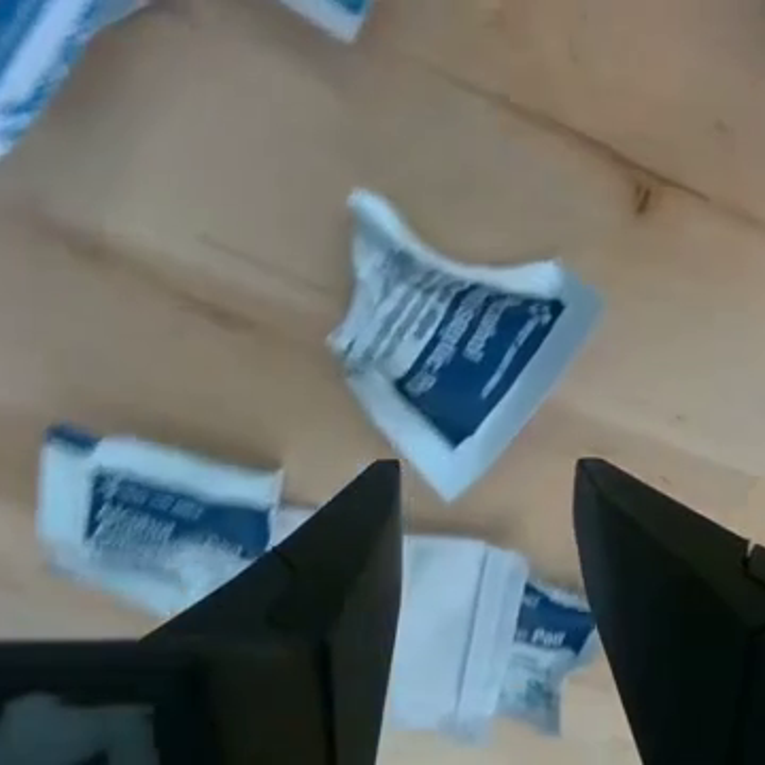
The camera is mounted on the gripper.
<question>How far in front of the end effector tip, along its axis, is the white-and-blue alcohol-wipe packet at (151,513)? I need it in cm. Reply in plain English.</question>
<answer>The remaining forward travel before the fingers are even with the white-and-blue alcohol-wipe packet at (151,513) is 2.7 cm.</answer>
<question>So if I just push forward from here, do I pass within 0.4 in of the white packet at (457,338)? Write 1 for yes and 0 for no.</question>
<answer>0</answer>
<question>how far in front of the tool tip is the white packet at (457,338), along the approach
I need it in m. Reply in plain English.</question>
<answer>Along where the gripper points, the separation between its tips and the white packet at (457,338) is 0.021 m.</answer>
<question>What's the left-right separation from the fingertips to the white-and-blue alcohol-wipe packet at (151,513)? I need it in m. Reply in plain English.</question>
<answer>For the fingers to line up with the white-and-blue alcohol-wipe packet at (151,513), the hand should shift 0.069 m to the left.</answer>
